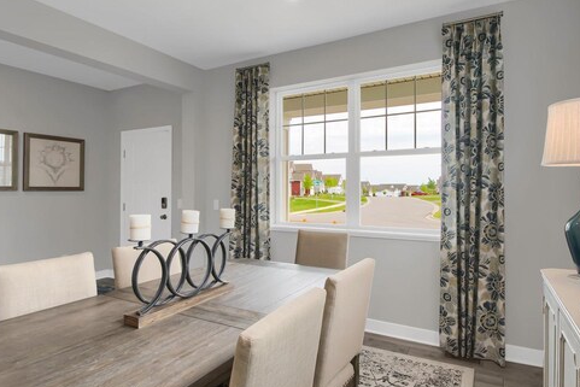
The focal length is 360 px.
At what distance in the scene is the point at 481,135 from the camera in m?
2.68

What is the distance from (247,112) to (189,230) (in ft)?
7.44

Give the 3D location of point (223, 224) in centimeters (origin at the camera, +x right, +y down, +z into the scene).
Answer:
(-37, 17, 207)

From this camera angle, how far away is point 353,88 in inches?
135

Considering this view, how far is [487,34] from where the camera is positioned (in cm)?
263

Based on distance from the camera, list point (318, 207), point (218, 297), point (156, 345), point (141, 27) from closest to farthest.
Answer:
point (156, 345)
point (218, 297)
point (141, 27)
point (318, 207)

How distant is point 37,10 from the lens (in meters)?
2.64

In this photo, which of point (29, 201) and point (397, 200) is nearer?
point (397, 200)

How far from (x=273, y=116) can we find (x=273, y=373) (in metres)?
3.16

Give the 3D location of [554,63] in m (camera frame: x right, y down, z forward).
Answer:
(1.87, -0.92, 2.49)

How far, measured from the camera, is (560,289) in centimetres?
138

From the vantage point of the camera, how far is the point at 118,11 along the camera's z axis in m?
2.80

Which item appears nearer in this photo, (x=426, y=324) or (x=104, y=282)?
(x=426, y=324)

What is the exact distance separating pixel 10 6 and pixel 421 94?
318 cm

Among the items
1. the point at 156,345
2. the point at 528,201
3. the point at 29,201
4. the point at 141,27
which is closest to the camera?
the point at 156,345

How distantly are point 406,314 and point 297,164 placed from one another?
1.77 m

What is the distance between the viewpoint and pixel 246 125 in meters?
3.81

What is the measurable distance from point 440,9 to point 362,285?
2.31 m

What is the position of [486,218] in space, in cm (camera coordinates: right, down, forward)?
(145, 18, 266)

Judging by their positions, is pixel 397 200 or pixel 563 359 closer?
pixel 563 359

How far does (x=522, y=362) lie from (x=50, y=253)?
5096mm

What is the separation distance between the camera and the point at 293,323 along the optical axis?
1.05 m

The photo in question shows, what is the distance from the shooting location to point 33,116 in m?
4.41
